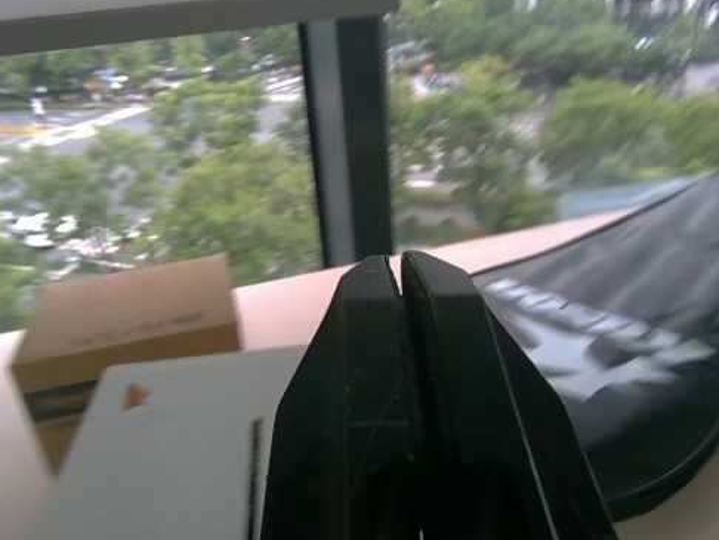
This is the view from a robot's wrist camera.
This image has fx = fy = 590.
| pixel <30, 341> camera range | 0.273m |
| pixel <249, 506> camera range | 0.147m |
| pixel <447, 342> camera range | 0.070m |
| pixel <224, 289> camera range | 0.288m |
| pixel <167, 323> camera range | 0.270m |
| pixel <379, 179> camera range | 0.645m |
